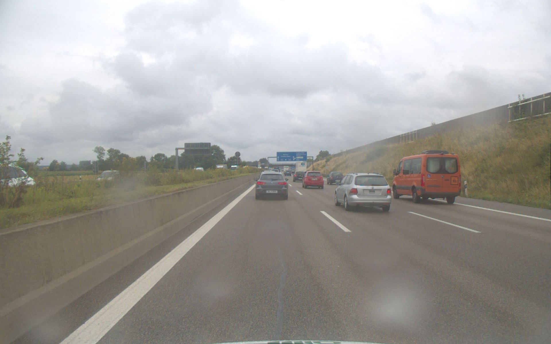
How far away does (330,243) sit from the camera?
9875mm

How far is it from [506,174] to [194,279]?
105 feet

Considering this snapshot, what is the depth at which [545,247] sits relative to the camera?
378 inches

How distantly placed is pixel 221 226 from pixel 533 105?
138 feet

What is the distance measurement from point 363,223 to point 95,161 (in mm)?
57423

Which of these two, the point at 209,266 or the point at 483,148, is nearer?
the point at 209,266

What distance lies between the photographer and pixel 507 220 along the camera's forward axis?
15061 mm

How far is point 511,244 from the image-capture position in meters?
10.0

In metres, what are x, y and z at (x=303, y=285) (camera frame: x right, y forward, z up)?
(0.31, 6.15, -1.48)

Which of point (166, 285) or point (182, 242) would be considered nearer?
point (166, 285)

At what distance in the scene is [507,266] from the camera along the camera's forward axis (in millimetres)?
7652

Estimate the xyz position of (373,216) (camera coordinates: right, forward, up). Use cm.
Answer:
(320, 1587, -154)

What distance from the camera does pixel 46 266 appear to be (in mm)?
4815

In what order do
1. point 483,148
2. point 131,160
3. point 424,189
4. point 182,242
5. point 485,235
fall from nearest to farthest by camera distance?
point 182,242, point 485,235, point 131,160, point 424,189, point 483,148

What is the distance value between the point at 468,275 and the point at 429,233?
470 centimetres

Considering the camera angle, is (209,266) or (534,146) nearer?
(209,266)

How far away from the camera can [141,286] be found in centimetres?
601

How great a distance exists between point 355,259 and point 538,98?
43.0m

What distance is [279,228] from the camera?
1213 centimetres

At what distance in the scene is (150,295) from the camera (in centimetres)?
556

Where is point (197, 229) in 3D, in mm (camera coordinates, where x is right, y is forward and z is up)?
(-2106, 11777, -1465)

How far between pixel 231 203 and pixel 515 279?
15694 mm

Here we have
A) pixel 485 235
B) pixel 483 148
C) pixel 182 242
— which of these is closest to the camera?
pixel 182 242
